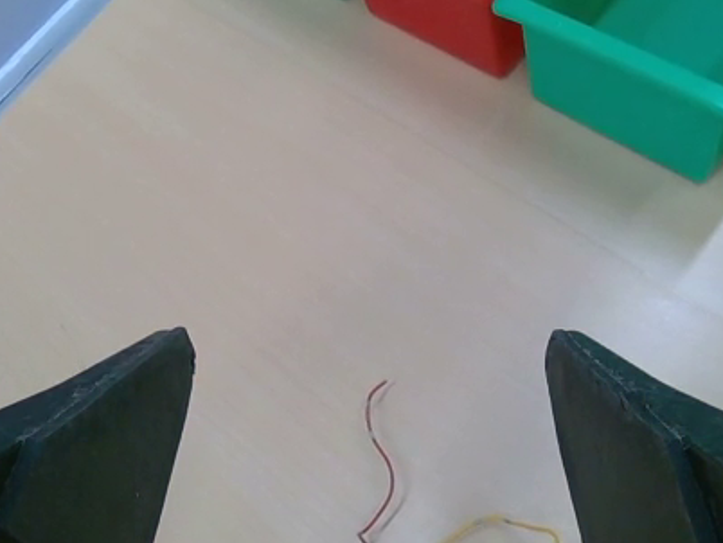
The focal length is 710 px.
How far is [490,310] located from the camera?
1.118ft

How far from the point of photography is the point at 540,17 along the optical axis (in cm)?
30.2

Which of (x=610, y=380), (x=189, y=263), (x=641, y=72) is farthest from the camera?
(x=189, y=263)

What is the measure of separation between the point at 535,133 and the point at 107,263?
255mm

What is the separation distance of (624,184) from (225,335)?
0.220 metres

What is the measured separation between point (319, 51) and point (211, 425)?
230 millimetres

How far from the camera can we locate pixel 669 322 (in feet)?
1.030

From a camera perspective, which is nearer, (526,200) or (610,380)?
(610,380)

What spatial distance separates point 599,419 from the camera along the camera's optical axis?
11.5cm

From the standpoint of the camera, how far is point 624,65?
0.282 metres

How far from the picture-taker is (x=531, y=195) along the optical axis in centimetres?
35.7

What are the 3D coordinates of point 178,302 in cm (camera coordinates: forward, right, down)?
(39.4, -10.1, 1.7)

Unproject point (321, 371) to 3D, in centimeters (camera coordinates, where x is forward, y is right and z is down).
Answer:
(35.5, -2.0, 5.0)

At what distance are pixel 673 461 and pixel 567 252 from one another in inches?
10.46

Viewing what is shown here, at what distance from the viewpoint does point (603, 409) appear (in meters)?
0.113

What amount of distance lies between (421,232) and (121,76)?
0.244 meters

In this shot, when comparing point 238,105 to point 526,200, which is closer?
point 526,200

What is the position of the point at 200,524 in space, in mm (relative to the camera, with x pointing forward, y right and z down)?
(344, -78, 122)

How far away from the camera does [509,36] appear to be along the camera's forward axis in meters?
0.356

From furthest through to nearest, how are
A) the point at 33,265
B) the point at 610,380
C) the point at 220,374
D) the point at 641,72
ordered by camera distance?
the point at 33,265, the point at 220,374, the point at 641,72, the point at 610,380

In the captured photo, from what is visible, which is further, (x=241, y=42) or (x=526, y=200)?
(x=241, y=42)

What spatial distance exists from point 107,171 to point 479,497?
0.298 m

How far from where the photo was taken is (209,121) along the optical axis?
43.6cm
